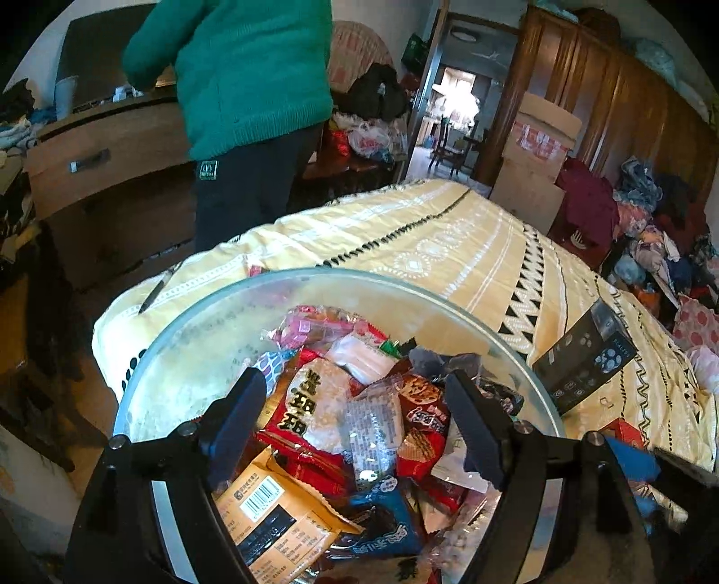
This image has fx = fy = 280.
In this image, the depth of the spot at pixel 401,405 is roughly 7.5 inches.
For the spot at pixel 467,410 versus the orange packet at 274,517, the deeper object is the orange packet at 274,517.
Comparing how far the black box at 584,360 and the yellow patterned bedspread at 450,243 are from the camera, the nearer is the black box.
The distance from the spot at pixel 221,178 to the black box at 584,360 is 26.0 inches.
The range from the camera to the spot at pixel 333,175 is 52.5 inches.
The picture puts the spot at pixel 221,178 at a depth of 16.2 inches.
